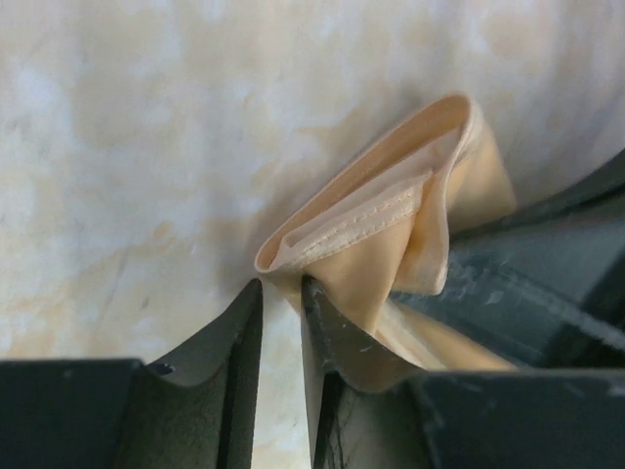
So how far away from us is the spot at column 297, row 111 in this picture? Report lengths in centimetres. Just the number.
14.6
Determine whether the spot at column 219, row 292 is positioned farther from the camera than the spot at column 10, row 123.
Yes.
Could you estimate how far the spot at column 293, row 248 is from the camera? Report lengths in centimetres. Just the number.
14.2
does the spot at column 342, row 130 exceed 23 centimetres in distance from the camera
No.
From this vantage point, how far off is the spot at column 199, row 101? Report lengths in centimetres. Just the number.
13.4
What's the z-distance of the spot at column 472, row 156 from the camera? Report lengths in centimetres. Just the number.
15.1
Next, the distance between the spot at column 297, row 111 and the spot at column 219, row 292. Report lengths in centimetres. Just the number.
6.9
